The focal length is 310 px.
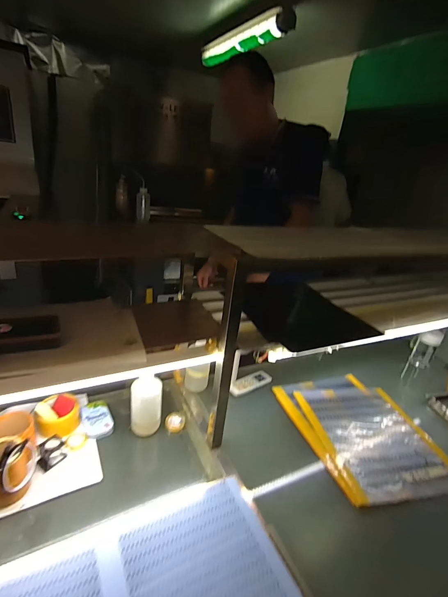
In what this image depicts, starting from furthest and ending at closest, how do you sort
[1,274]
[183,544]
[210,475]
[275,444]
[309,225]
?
[1,274]
[309,225]
[275,444]
[210,475]
[183,544]

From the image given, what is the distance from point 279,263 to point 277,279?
0.215ft

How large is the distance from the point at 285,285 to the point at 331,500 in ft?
2.556

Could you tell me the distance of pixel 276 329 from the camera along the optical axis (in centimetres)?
131.8

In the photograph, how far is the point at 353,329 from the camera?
0.932 meters

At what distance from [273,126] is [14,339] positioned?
3.637ft

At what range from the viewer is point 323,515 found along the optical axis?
0.815m

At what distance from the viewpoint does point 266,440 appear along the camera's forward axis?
1.024m

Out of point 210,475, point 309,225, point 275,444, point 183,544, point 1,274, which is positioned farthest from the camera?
point 1,274

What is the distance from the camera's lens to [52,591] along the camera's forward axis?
0.523 metres

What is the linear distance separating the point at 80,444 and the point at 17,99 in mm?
1989

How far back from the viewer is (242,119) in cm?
123.9

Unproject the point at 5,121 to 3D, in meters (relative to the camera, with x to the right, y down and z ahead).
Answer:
(-1.264, -1.029, 1.817)

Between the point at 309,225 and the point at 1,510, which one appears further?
the point at 309,225

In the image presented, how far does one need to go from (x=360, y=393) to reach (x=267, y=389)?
0.344 meters

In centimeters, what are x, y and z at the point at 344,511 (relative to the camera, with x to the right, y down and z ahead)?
(30.7, 54.3, 79.9)

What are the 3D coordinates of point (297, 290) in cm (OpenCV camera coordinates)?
(32.1, -3.5, 136.5)

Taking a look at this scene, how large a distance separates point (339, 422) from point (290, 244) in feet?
2.178

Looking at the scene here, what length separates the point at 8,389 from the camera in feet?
1.790

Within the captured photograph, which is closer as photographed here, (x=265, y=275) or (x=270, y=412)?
(x=270, y=412)

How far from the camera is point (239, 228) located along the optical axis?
4.054ft

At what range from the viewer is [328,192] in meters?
2.232
